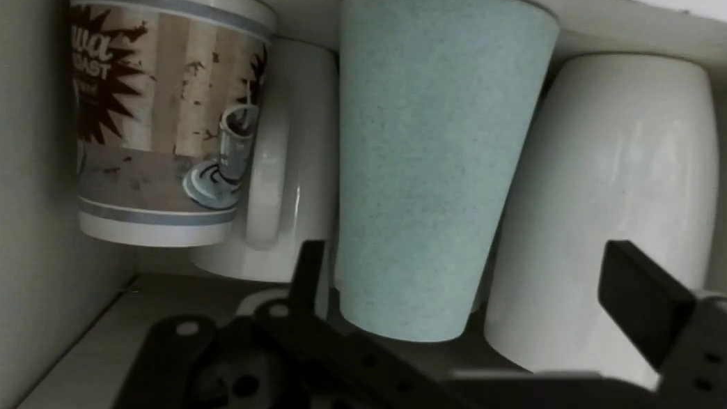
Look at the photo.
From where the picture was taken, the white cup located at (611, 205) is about 0.223 metres away.
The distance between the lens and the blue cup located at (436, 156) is 0.186 metres.
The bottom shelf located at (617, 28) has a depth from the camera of 0.190 metres.
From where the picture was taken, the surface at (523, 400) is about 0.090 metres away.
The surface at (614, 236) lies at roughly 0.223 metres from the camera.
